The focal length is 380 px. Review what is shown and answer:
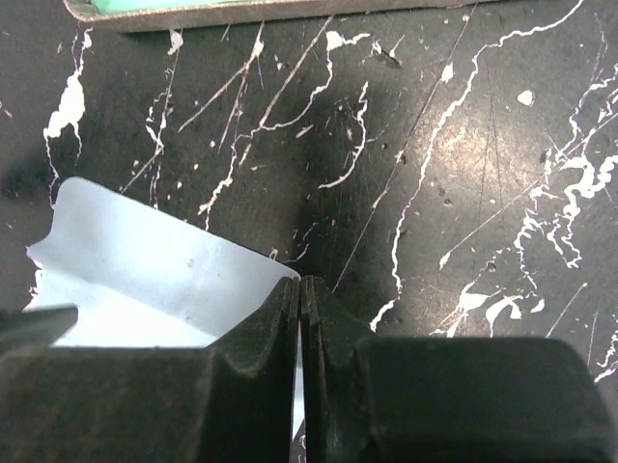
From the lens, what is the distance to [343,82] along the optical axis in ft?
0.433

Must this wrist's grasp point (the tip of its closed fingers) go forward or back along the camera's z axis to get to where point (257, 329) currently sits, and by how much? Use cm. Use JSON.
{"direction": "back", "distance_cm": 5.7}

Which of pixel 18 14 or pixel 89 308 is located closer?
pixel 18 14

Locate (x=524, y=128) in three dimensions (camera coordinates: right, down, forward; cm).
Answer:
(7.3, -3.6, 12.7)

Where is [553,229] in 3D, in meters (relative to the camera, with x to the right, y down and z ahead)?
(0.087, -0.002, 0.134)

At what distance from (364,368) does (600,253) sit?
135 millimetres

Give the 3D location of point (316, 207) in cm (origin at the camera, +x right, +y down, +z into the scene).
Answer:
(0.2, -1.0, 14.5)

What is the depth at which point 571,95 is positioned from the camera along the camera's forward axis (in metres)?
0.122

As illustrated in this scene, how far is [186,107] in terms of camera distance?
5.61 inches

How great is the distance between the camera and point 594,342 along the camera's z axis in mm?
142

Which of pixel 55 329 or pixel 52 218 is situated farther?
pixel 52 218

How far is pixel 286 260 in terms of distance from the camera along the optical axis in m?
0.152

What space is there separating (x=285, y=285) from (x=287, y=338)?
35 mm

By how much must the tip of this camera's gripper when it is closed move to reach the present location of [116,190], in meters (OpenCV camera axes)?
(-0.072, -0.035, 0.006)

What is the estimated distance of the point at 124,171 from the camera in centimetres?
15.3

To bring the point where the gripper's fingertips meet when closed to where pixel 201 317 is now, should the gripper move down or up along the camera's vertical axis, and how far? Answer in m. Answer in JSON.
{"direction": "down", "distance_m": 0.019}

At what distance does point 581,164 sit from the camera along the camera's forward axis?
0.417 ft

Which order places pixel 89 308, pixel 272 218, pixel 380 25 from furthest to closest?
pixel 89 308, pixel 272 218, pixel 380 25

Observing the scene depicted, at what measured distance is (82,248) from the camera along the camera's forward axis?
165 millimetres

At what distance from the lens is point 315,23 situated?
128 millimetres

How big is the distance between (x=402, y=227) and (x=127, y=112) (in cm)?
11.4

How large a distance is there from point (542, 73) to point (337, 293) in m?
0.104

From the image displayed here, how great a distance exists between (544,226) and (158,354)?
0.140 metres

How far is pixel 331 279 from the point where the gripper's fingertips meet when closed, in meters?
0.017

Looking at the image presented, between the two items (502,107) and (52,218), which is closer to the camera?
(502,107)

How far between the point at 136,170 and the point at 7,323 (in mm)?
70

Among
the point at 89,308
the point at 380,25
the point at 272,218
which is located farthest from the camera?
the point at 89,308
